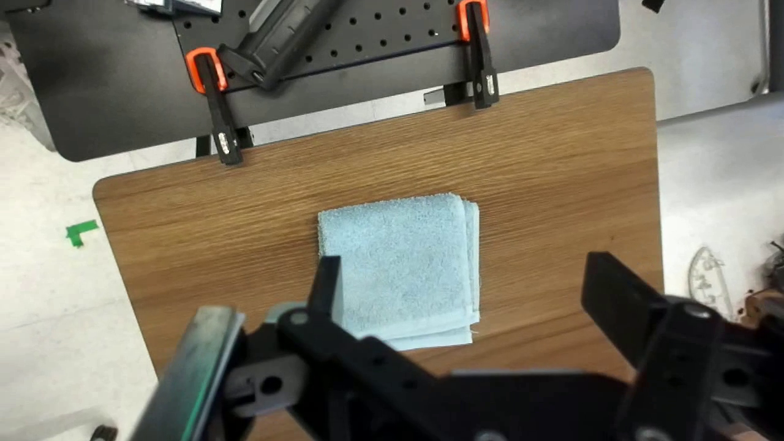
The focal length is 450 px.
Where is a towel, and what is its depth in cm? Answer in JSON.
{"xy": [404, 269], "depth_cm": 51.6}
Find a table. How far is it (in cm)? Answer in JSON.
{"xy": [551, 183], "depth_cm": 52.6}
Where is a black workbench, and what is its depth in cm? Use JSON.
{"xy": [367, 80], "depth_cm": 46.6}
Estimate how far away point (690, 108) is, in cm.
131.6
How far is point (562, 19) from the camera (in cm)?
48.0
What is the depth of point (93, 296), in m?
1.181
